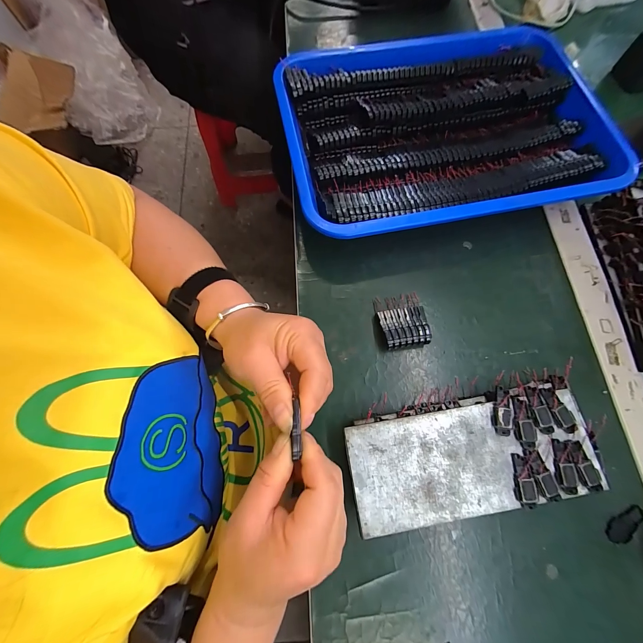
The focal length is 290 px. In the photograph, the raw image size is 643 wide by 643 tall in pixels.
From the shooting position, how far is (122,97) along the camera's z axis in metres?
1.43

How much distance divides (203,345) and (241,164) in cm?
138.1

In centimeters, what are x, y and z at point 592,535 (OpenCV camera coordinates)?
(22.6, 17.9, 22.9)

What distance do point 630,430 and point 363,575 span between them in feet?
0.90

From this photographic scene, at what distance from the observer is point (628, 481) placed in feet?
0.80

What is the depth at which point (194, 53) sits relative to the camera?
71.7 centimetres

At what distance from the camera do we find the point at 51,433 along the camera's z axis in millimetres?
165

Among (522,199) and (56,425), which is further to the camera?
(522,199)

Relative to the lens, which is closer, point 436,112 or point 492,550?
point 492,550

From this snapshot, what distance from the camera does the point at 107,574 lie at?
0.16m

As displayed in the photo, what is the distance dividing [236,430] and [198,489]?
78 mm

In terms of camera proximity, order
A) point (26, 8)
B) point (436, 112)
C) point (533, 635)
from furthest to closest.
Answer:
point (26, 8)
point (436, 112)
point (533, 635)

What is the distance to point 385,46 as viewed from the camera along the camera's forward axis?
0.37m

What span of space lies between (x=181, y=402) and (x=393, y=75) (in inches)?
16.33

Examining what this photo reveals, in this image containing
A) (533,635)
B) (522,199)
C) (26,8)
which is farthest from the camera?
(26,8)

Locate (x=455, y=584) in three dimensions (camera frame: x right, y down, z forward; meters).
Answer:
(0.106, 0.209, 0.220)

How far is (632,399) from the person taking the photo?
26.4 cm

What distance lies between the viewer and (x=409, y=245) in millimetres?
318

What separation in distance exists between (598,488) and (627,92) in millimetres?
546

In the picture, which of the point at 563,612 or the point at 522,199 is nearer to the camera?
the point at 563,612

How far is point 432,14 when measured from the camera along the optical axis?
0.46 meters

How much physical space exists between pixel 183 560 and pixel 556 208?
0.50 meters

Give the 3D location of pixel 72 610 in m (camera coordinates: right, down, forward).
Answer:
(-0.124, 0.145, 0.144)
